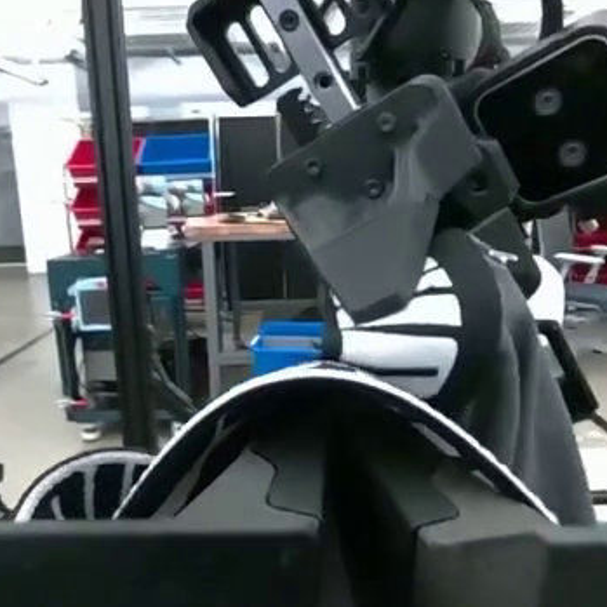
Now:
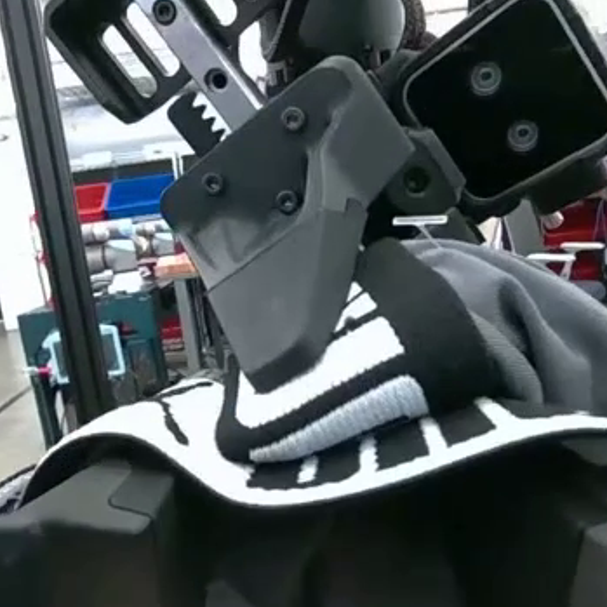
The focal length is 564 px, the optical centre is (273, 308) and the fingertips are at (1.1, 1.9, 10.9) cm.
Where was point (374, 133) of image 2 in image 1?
[452, 141]
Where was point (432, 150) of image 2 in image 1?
[494, 157]
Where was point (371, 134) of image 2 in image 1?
[449, 142]
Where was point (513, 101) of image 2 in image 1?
[568, 123]
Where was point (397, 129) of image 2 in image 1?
[469, 138]
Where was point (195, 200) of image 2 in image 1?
[296, 179]
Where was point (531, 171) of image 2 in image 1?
[575, 183]
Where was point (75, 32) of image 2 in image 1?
[210, 28]
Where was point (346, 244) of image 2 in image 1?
[425, 228]
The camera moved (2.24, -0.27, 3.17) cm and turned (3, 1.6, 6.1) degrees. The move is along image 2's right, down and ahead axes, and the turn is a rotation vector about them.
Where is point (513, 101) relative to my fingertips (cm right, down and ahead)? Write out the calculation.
Match in image 1: (568, 123)
Lens distortion: small
Without the rotation = (568, 123) rotated by (-3, -1.6, -6.1) degrees = (525, 129)
Disparity in y = 129 - 101 = 28 px
Pixels from centre = 129 - 308 = -179 px
Depth = (focal length · move down - pixels from centre · move ahead) / disparity = (564 · (-0.27) - (-179) · 3.17) / 28 = (-152.28 - (-567.43)) / 28 = 415.15 / 28 = 14.8 cm
Right of the camera = (x - centre x) · depth / focal length = (513 - 273) · 14.8 / 564 = 6.3 cm
Down from the camera = (y - centre y) · depth / focal length = (101 - 308) · 14.8 / 564 = -5.4 cm
Offset = (right, down, depth) - fingertips = (6.3, -5.4, 14.8) - (1.1, 1.9, 10.9) = (5.2, -7.3, 3.9) cm
If I closed now, would that point be between the fingertips? no
